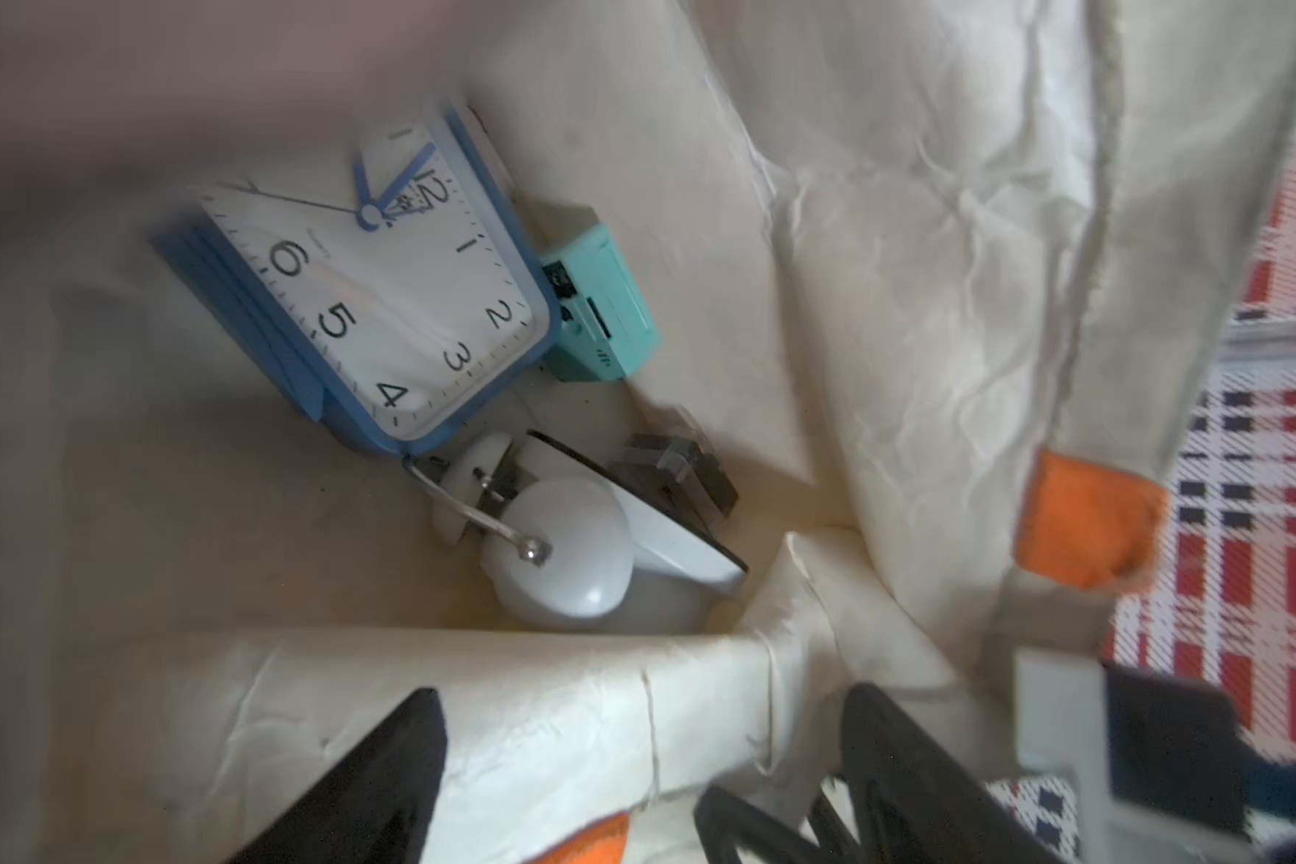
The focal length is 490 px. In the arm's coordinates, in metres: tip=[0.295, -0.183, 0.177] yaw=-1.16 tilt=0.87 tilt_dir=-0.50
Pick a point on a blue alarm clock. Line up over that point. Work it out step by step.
Blue alarm clock: at (387, 304)
Where the gripper would land: (500, 630)
Error right in the image ≈ -0.010 m
Error up in the image ≈ 0.098 m
Image right, in the arm's axes = (cos(yaw), sin(yaw)) = (cos(-1.16), sin(-1.16)) = (0.399, -0.917)
Image up, in the arm's axes = (-sin(yaw), cos(yaw)) = (0.917, 0.399)
Move = error right × image right + error up × image up = -0.010 × (0.399, -0.917) + 0.098 × (0.917, 0.399) = (0.086, 0.048) m
Target = tip + move = (0.295, -0.183) + (0.086, 0.048) = (0.381, -0.135) m
Distance to move = √(0.086² + 0.048²) = 0.098 m
Lined up before the move (within 0.02 m)? 0.098 ≥ 0.02, so no
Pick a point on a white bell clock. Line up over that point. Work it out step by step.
White bell clock: at (570, 562)
Where the gripper would land: (500, 630)
Error right in the image ≈ 0.023 m
Error up in the image ≈ 0.014 m
Image right, in the arm's axes = (cos(yaw), sin(yaw)) = (cos(-1.16), sin(-1.16)) = (0.399, -0.917)
Image up, in the arm's axes = (-sin(yaw), cos(yaw)) = (0.917, 0.399)
Move = error right × image right + error up × image up = 0.023 × (0.399, -0.917) + 0.014 × (0.917, 0.399) = (0.022, -0.016) m
Target = tip + move = (0.295, -0.183) + (0.022, -0.016) = (0.317, -0.199) m
Distance to move = √(0.022² + (-0.016)²) = 0.027 m
Lined up before the move (within 0.02 m)? 0.027 ≥ 0.02, so no
